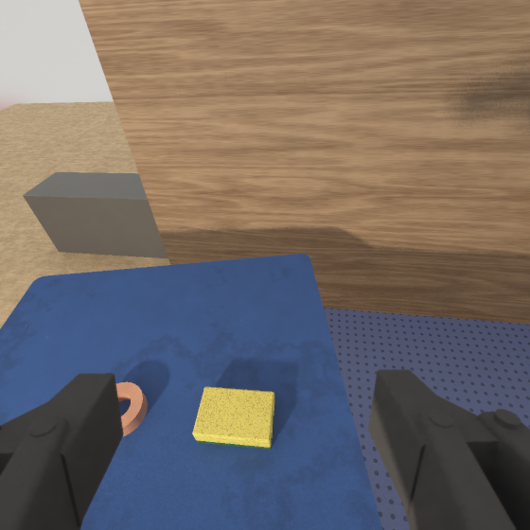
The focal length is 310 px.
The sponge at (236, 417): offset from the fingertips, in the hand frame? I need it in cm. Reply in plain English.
1.8 cm to the left, 20.9 cm down and 21.2 cm forward from the fingertips.
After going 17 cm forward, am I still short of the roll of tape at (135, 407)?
yes
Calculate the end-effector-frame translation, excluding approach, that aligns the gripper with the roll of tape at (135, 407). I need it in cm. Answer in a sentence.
The move is 13.9 cm to the left and 21.3 cm down.
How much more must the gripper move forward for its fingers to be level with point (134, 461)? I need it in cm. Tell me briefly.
Roughly 19.8 cm.
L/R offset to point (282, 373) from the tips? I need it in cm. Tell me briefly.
Looks like 4.1 cm to the right.
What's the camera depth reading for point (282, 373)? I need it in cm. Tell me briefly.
About 41.8 cm.
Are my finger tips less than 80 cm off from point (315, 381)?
yes
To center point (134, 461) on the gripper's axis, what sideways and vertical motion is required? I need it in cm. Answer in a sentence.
Adjust 13.1 cm to the left and 25.1 cm down.
